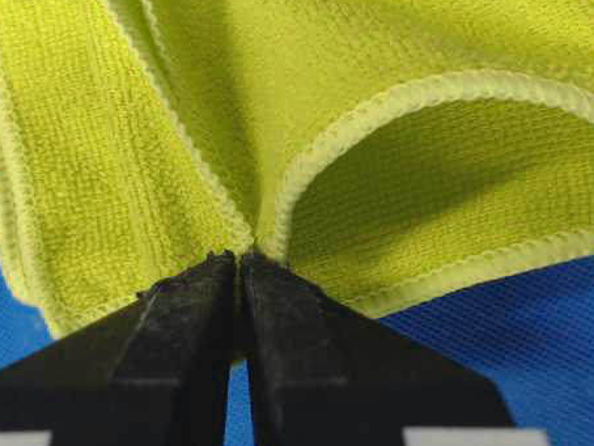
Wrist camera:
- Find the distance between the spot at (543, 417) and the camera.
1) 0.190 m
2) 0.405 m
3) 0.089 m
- 1) 0.190 m
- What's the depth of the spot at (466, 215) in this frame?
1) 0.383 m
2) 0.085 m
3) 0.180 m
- 3) 0.180 m
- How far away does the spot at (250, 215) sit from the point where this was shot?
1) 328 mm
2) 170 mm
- 2) 170 mm
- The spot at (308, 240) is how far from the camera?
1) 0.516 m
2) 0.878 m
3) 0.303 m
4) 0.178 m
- 4) 0.178 m
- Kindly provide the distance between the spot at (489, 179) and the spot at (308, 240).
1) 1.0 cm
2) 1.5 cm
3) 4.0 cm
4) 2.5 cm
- 3) 4.0 cm
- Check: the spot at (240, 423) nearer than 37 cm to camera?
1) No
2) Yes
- 2) Yes
